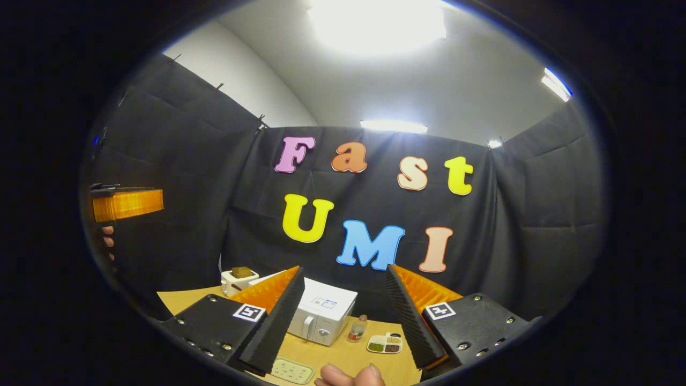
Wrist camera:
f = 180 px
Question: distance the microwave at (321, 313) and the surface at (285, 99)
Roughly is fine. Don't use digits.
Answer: three thousand four millimetres

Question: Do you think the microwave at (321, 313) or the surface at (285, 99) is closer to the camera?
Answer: the microwave at (321, 313)

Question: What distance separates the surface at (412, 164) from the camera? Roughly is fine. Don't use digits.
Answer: one thousand twelve millimetres

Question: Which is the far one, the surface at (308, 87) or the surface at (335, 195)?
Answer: the surface at (308, 87)

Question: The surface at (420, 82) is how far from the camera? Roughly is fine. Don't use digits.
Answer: one thousand six hundred ninety millimetres

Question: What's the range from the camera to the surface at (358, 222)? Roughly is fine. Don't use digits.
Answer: nine hundred sixty-nine millimetres

